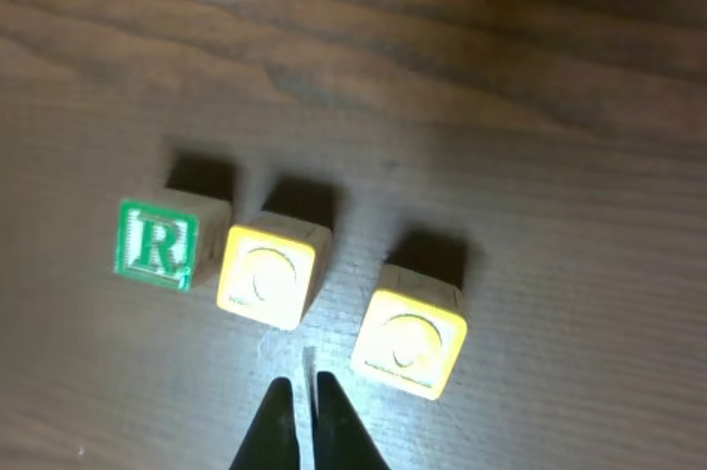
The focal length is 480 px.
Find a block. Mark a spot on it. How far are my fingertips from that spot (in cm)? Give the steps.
Where the fingertips would meet: at (289, 418), depth ≈ 9.5 cm
Block: at (411, 335), depth ≈ 14.8 cm
Ahead = object depth - fingertip depth = 14.8 - 9.5 = 5.3 cm
Right of the fingertips ≈ 3.7 cm
Down from the fingertips ≈ -0.6 cm
Distance = √(ahead² + right² + down²) = √(5.3² + 3.7² + (-0.6)²) = 6.5 cm
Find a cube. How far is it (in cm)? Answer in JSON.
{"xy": [173, 226], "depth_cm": 16.2}
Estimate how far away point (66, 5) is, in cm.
18.8
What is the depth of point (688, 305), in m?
0.154
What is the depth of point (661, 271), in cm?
15.4
